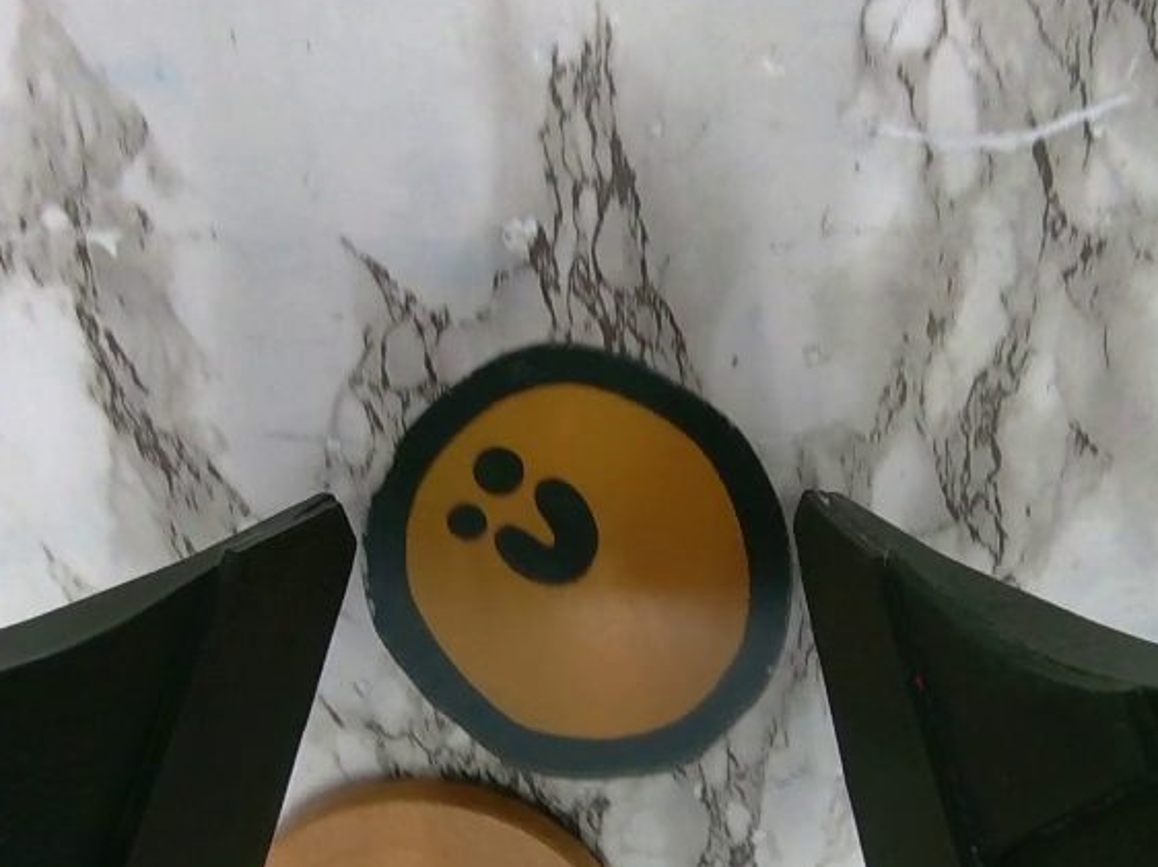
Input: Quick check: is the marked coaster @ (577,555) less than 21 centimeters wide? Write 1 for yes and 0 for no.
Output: 1
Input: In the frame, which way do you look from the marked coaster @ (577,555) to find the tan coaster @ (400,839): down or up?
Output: down
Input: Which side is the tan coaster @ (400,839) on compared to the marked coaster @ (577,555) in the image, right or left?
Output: left
